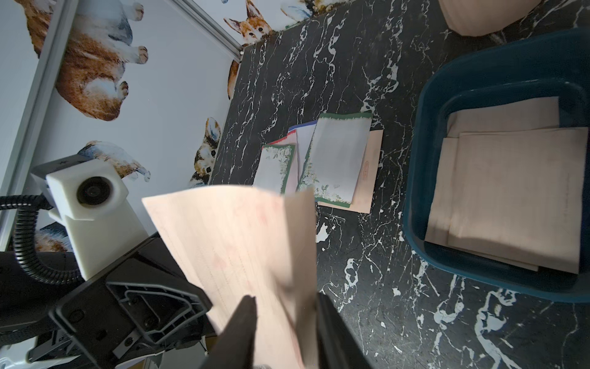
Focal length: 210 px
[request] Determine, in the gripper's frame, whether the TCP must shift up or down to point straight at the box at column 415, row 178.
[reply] For pointing at the box at column 415, row 178, the required vertical shift in the gripper's own frame is down.
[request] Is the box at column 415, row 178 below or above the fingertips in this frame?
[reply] In the frame, the box at column 415, row 178 is above the fingertips.
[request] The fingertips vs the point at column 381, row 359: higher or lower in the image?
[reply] In the image, the fingertips appear higher than the point at column 381, row 359.
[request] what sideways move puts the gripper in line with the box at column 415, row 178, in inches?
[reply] For the box at column 415, row 178: 6.5 in to the right.
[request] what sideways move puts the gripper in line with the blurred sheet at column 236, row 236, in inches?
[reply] For the blurred sheet at column 236, row 236: 1.0 in to the left.
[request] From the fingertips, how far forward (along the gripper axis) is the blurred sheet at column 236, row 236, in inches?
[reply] 0.7 in in the pointing direction.
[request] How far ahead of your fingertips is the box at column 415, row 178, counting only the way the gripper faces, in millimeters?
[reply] Around 183 mm forward.
